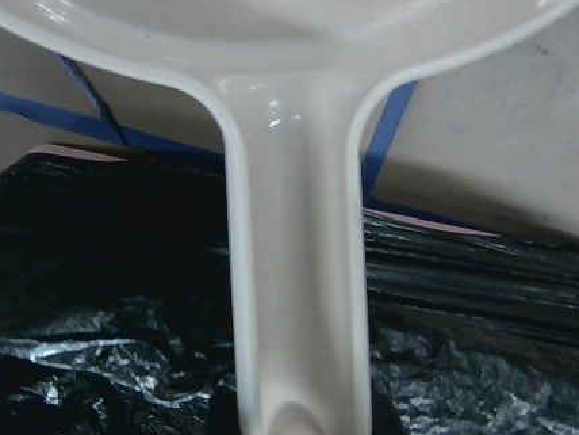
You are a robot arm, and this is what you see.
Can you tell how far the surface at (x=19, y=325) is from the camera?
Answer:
Its depth is about 16.5 cm.
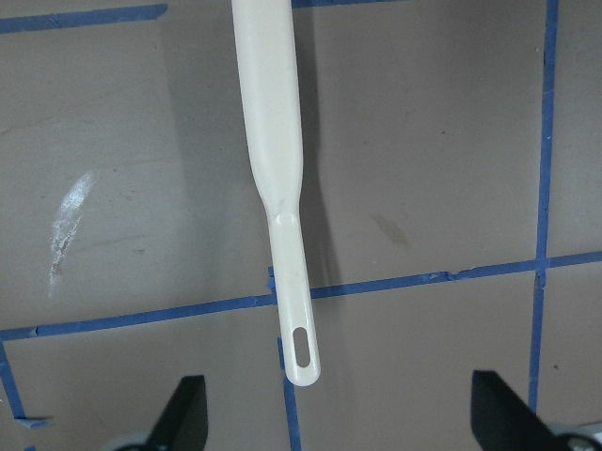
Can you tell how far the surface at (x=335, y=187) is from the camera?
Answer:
Its depth is about 36.7 cm.
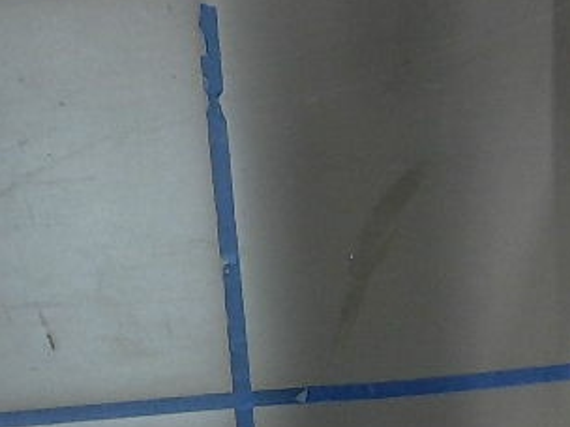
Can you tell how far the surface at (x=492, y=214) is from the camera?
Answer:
Its depth is about 46.6 cm.
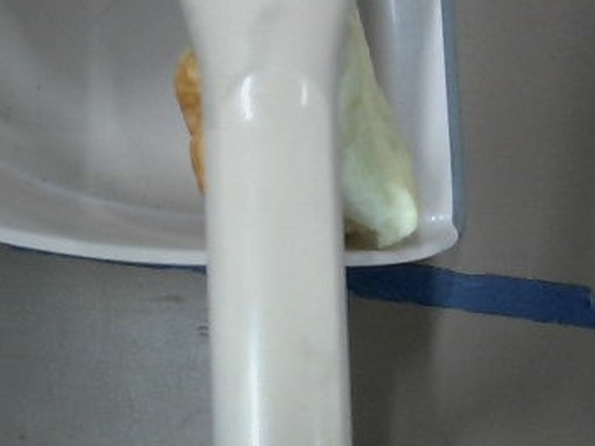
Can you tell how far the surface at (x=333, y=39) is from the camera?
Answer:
Its depth is about 13.4 cm.
